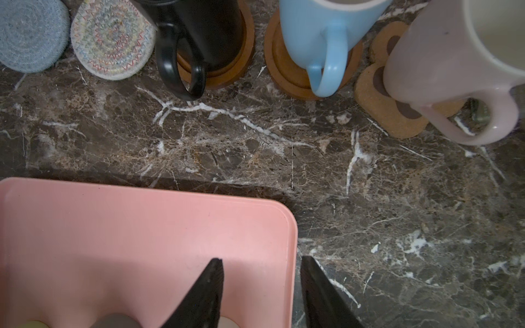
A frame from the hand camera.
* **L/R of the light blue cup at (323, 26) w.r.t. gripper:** right
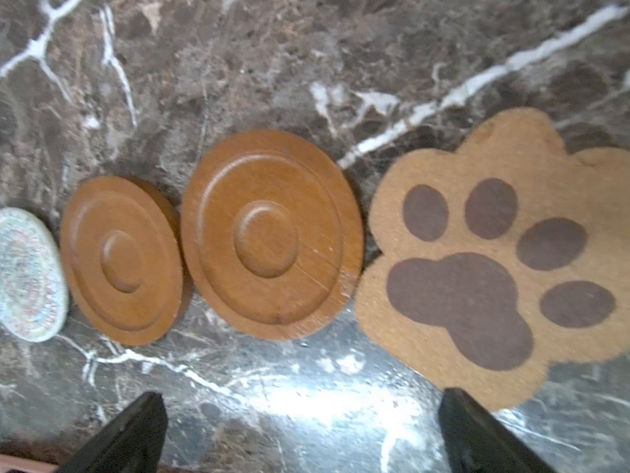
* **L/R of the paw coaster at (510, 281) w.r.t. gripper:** right
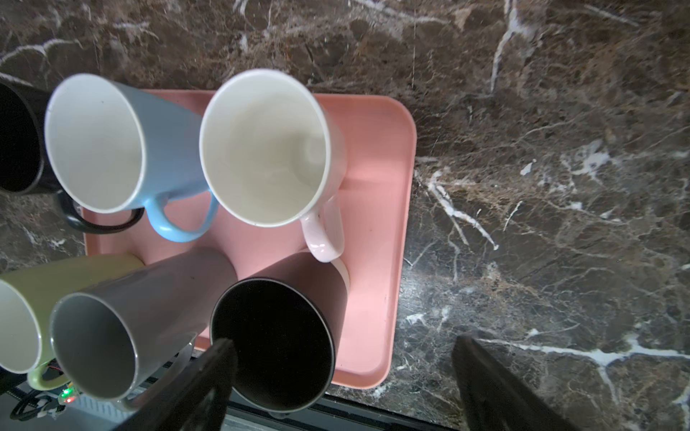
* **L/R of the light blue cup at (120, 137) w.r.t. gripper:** left
